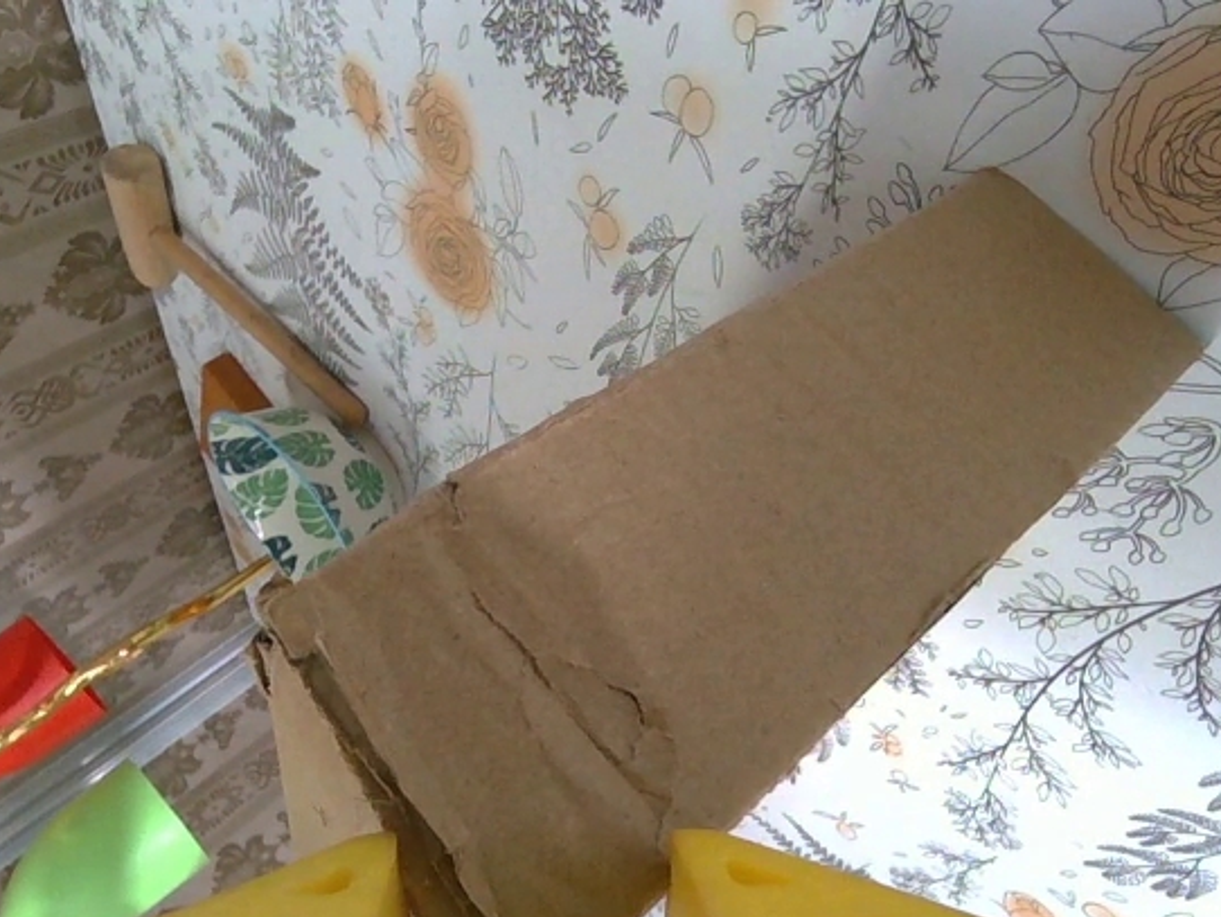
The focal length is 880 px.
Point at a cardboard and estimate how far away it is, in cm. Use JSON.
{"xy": [573, 663], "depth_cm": 10.5}
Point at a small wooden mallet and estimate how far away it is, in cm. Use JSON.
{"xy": [156, 253], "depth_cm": 45.9}
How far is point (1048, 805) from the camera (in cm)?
24.6
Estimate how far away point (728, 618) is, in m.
0.112
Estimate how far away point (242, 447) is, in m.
0.453
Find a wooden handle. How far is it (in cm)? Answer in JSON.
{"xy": [233, 298], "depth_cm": 43.6}
